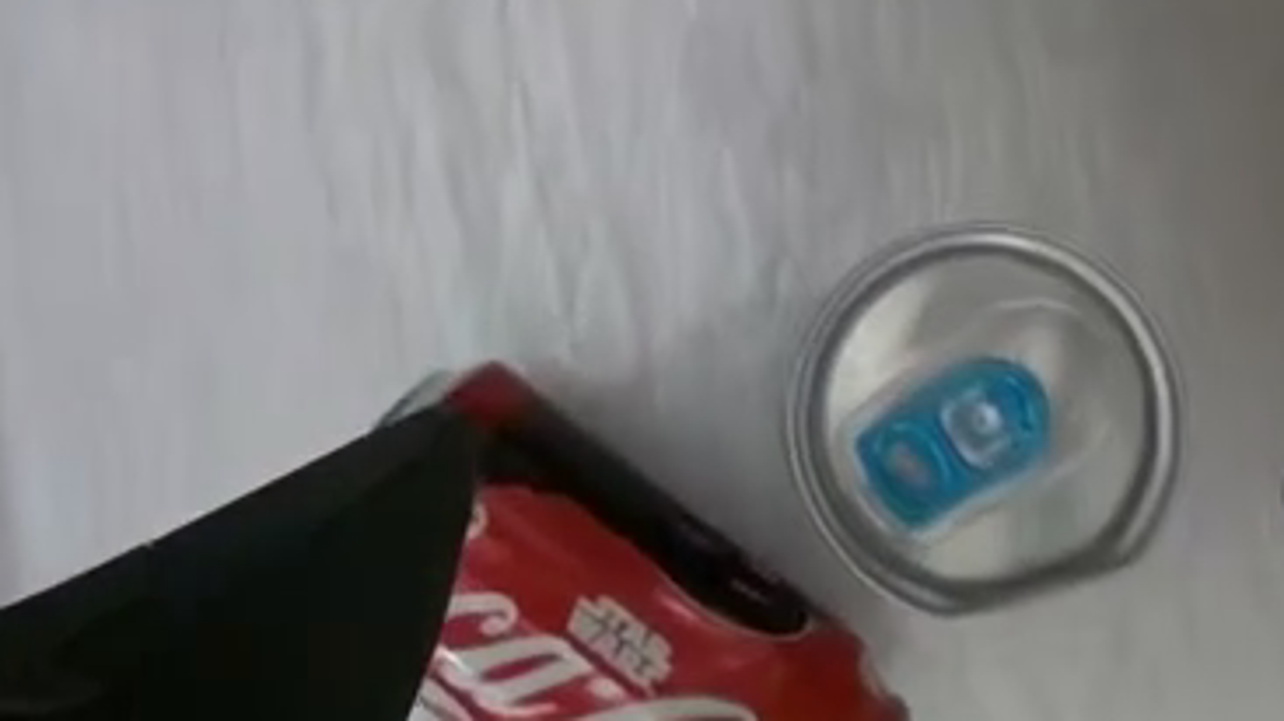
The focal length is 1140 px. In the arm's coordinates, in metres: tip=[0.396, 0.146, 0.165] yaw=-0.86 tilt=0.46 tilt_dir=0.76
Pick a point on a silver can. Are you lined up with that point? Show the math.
Silver can: at (984, 418)
Where the gripper would land: (852, 436)
Error right in the image ≈ 0.017 m
Error up in the image ≈ 0.003 m
Image right, in the arm's axes = (cos(yaw), sin(yaw)) = (cos(-0.86), sin(-0.86)) = (0.652, -0.758)
Image up, in the arm's axes = (-sin(yaw), cos(yaw)) = (0.758, 0.652)
Move = error right · image right + error up · image up = 0.017 · (0.652, -0.758) + 0.003 · (0.758, 0.652) = (0.013, -0.011) m
New position = tip + move = (0.396, 0.146) + (0.013, -0.011) = (0.409, 0.135) m
Length of the move = √(0.013² + (-0.011)²) = 0.017 m
Lined up (within 0.02 m)? 0.017 < 0.02, so yes
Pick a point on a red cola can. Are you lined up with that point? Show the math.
Red cola can: at (669, 663)
Where the gripper would land: (852, 436)
Error right in the image ≈ -0.031 m
Error up in the image ≈ -0.046 m
Image right, in the arm's axes = (cos(yaw), sin(yaw)) = (cos(-0.86), sin(-0.86)) = (0.652, -0.758)
Image up, in the arm's axes = (-sin(yaw), cos(yaw)) = (0.758, 0.652)
Move = error right · image right + error up · image up = -0.031 · (0.652, -0.758) + (-0.046) · (0.758, 0.652) = (-0.055, -0.006) m
New position = tip + move = (0.396, 0.146) + (-0.055, -0.006) = (0.341, 0.140) m
Length of the move = √((-0.055)² + (-0.006)²) = 0.055 m
Lined up (within 0.02 m)? 0.055 ≥ 0.02, so no
